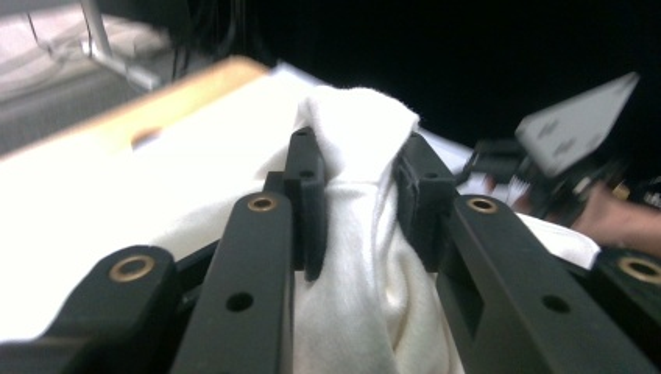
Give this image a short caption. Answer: Gripper pinching a white cloth
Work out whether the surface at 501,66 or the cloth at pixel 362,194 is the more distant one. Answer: Given the surface at 501,66 and the cloth at pixel 362,194, the farther one from the lens is the surface at 501,66.
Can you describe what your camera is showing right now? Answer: My dark gripper fingers are pinching a piece of white cloth over a pale surface, with a blurry hand and another dark and white gripper-like device off to the right.
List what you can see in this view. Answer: White cloth, dark gripper fingers, pale tabletop with a wooden-coloured edge, a blurry hand, a dark and white device, cables
